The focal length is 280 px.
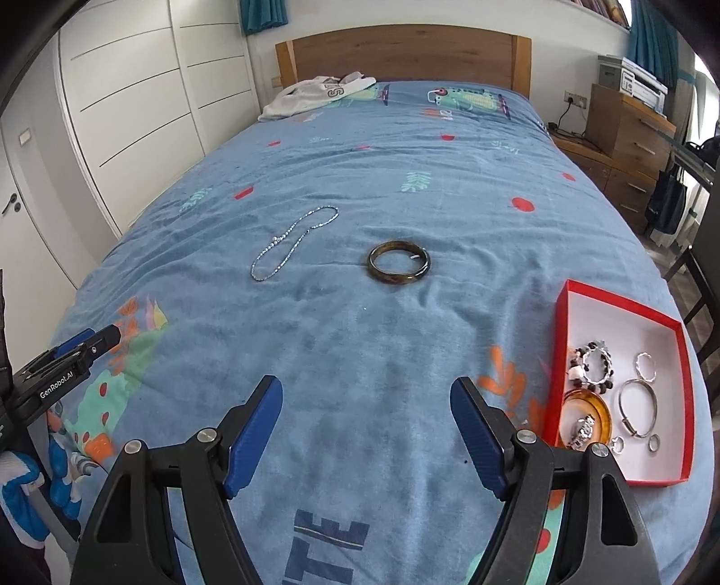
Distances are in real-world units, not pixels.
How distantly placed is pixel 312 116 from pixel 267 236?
91.9cm

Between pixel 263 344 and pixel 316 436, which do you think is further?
pixel 263 344

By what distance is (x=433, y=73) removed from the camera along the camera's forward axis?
44.70 inches

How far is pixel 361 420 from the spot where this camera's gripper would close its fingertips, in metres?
0.109

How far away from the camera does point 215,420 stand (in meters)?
0.231

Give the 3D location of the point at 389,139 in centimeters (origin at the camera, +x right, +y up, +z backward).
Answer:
(6.2, 45.1, -65.0)

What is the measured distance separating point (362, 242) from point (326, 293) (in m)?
0.093

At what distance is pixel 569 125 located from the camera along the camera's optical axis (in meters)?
1.131

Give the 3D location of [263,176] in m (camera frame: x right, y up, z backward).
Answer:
(-0.236, 0.299, -0.554)

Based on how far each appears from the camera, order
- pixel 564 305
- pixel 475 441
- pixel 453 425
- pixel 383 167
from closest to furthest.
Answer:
pixel 475 441 → pixel 453 425 → pixel 564 305 → pixel 383 167

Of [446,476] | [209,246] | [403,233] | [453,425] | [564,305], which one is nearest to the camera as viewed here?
[446,476]

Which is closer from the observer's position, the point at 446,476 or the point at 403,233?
the point at 446,476

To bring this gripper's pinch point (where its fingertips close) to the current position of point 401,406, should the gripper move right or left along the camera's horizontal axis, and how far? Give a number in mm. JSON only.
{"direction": "right", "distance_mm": 28}

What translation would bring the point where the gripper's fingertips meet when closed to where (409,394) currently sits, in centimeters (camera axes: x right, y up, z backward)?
(3.6, -3.9, -9.9)

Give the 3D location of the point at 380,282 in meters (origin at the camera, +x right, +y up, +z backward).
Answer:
(0.016, 0.027, -0.314)

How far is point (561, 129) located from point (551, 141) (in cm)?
62.8

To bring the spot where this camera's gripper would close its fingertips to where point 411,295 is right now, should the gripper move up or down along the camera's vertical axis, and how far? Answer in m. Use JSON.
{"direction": "up", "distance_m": 0.049}

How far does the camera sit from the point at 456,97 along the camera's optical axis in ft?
3.105

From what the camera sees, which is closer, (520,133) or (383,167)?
(383,167)

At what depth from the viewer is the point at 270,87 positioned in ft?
4.742

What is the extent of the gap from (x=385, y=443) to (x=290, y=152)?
0.725 meters

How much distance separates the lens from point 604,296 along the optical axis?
233 millimetres

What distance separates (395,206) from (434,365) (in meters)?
0.272

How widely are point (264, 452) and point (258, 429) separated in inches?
6.33

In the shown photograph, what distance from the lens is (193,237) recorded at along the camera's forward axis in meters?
0.425

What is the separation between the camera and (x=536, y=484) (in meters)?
0.050

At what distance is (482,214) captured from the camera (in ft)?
1.287
